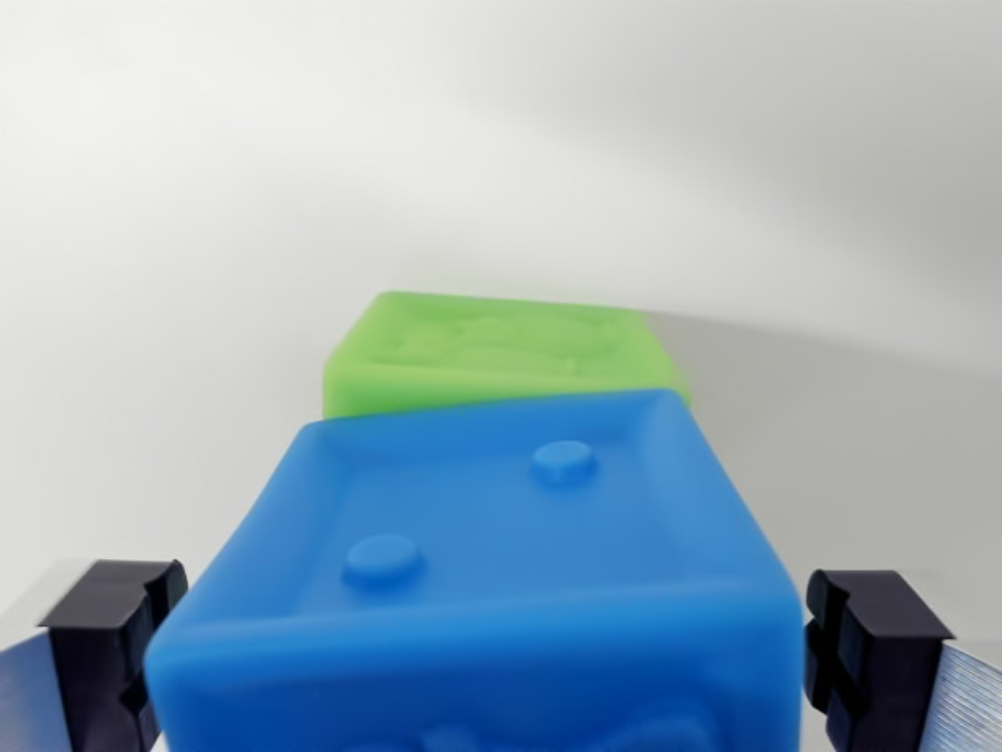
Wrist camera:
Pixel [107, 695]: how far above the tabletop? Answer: roughly 3 inches
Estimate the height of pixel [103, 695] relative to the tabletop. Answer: roughly 3 inches
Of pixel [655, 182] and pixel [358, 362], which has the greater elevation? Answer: pixel [358, 362]
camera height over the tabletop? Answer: roughly 6 inches
